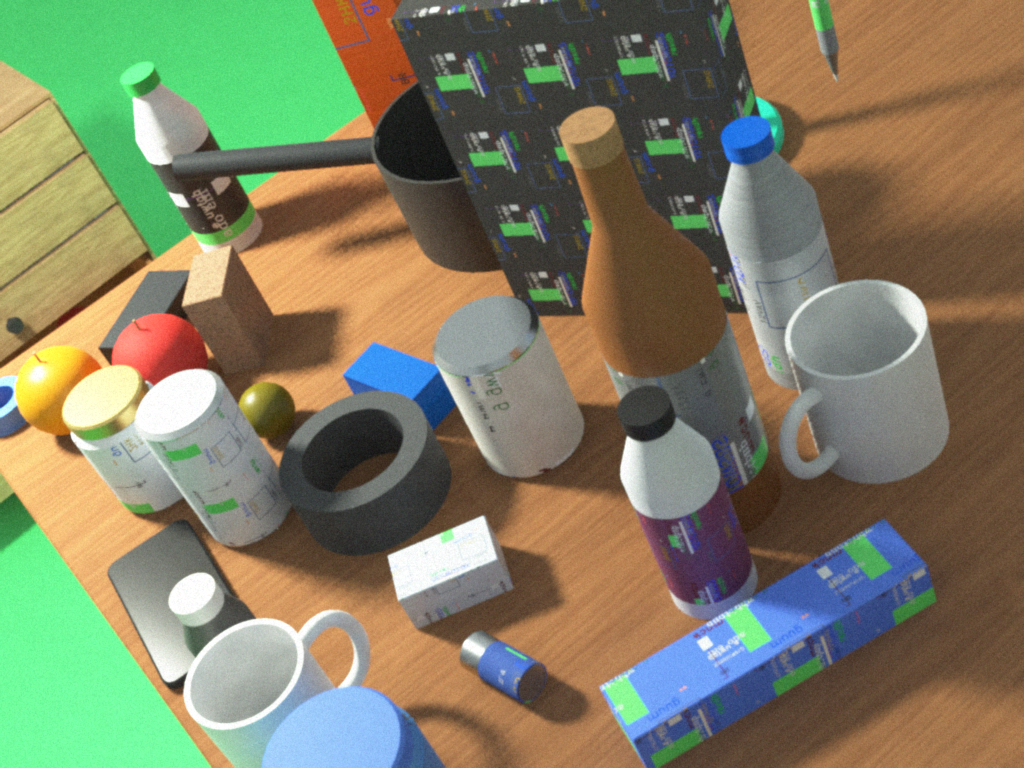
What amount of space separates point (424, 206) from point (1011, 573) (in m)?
0.536

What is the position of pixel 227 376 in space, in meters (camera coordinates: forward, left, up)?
(1.274, 0.229, 0.006)

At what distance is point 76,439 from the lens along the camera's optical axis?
3.758ft

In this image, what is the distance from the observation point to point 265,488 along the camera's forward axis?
1107 mm

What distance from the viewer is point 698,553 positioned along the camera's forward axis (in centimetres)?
90.7

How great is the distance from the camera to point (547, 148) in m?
1.067

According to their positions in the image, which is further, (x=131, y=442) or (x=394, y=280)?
(x=394, y=280)

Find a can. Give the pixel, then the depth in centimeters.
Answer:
(213, 457), 106.6 centimeters

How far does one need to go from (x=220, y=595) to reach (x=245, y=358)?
0.343 meters

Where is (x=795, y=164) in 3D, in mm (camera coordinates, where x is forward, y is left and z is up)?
(1224, -220, 170)

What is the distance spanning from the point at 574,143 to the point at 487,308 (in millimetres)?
254

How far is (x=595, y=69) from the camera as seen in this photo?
3.292ft

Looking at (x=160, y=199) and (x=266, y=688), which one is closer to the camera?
(x=266, y=688)

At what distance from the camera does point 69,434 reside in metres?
1.290

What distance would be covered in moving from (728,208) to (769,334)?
0.326 feet

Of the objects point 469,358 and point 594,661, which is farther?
point 469,358

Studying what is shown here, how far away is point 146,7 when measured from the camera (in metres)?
3.817

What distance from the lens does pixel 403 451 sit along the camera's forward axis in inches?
42.17
